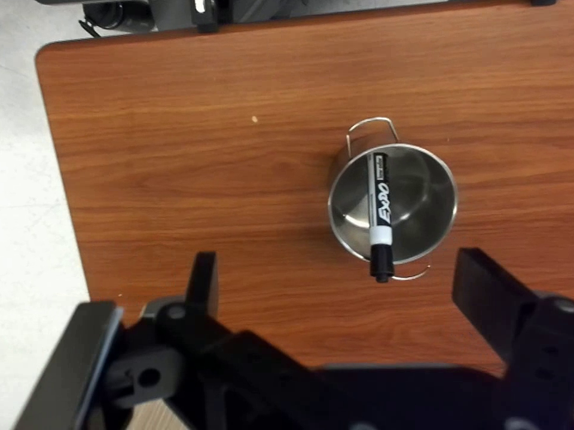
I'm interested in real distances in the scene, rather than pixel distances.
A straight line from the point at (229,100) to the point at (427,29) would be 0.171 metres long.
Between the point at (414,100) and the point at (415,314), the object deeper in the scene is the point at (415,314).
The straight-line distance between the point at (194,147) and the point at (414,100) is 0.195 metres.
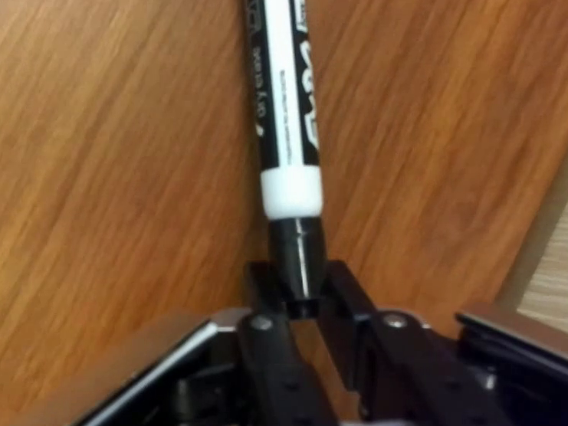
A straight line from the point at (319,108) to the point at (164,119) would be 0.051 metres long.
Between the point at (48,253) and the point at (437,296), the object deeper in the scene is the point at (437,296).
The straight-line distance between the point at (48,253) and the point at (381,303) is 0.111 metres.
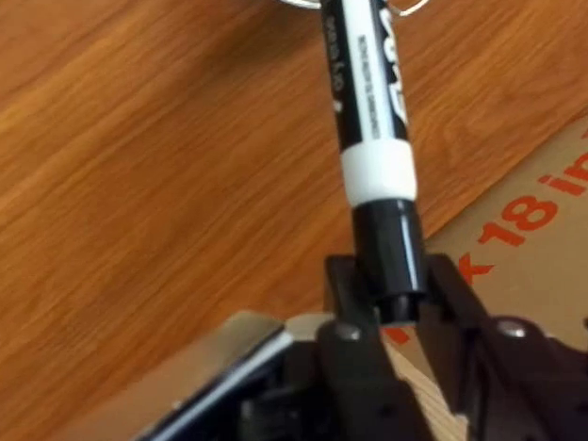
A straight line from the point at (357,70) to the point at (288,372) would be 0.078 metres long.
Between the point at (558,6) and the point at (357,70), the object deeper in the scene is the point at (558,6).
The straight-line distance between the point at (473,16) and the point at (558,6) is 0.052 metres.
